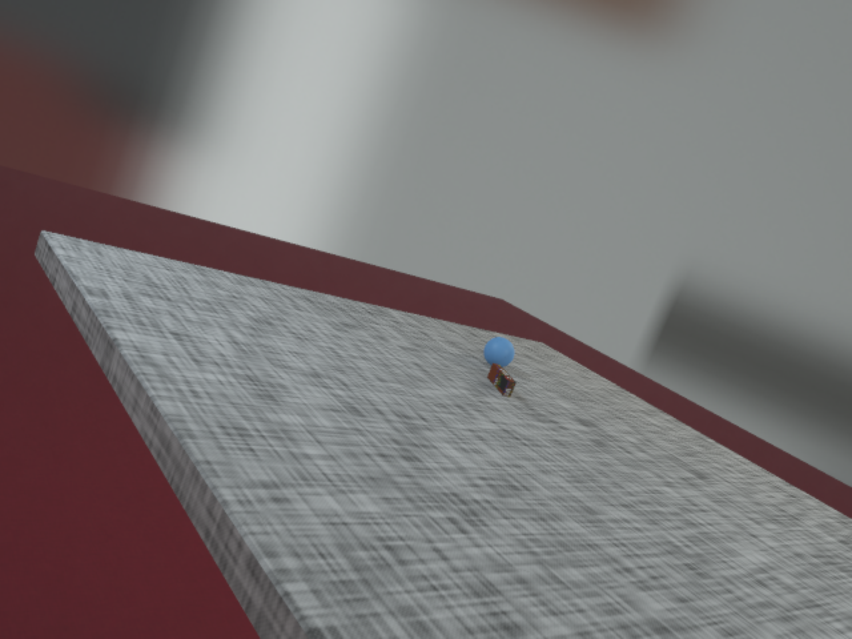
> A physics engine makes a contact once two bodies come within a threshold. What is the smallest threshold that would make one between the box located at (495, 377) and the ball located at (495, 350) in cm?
approximately 6 centimeters
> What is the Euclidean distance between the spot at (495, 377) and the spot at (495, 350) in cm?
approximately 8 centimeters
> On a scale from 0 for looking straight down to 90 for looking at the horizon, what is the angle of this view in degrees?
approximately 80 deg
